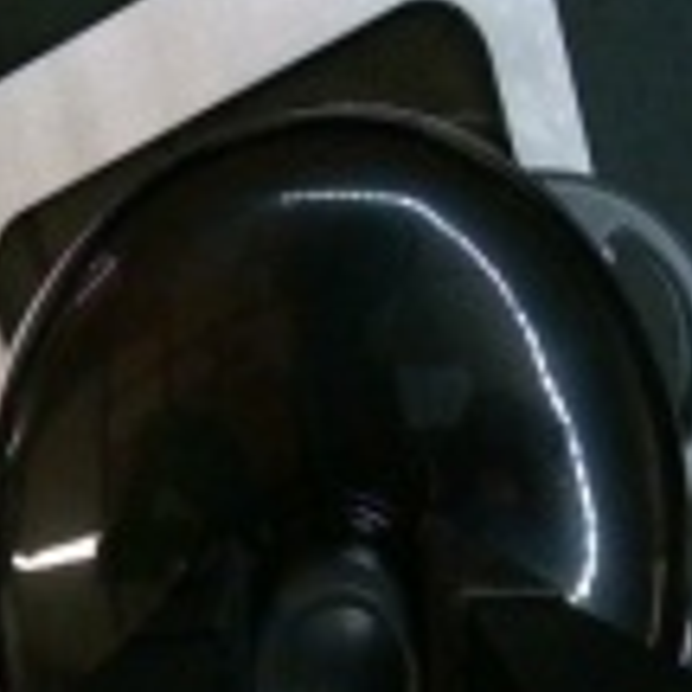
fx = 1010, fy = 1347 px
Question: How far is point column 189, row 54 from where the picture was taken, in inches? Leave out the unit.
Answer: 10.2

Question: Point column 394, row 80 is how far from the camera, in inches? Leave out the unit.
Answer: 10.5

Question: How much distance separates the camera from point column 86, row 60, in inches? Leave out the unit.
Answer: 10.3

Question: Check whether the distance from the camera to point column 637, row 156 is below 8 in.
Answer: No.

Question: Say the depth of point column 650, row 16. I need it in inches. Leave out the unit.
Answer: 10.6

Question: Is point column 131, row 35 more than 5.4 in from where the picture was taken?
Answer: Yes.

